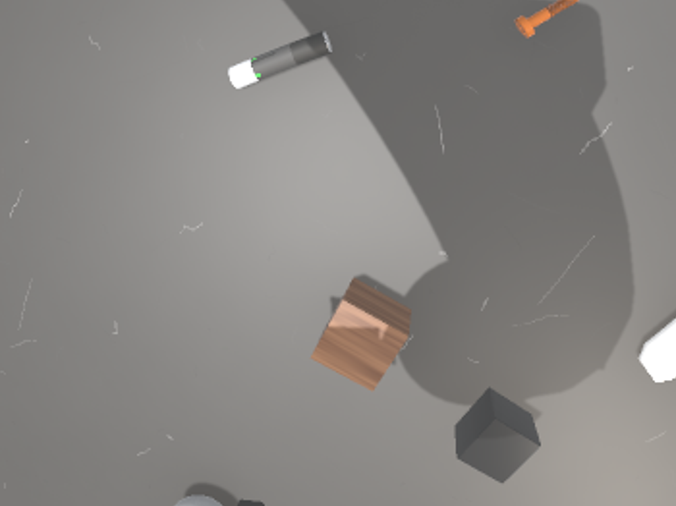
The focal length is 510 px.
The estimated depth of the surface at (588,337) from the camera is 0.224 m.
The distance from the camera to the cube @ (364,335) is 0.209 m.
For the surface at (292,360) versus the surface at (620,194), the deeper object is the surface at (292,360).
The bolt @ (543,14) lies at roughly 0.186 m from the camera.
From the look of it, the battery @ (281,58) is 0.206 m from the camera.
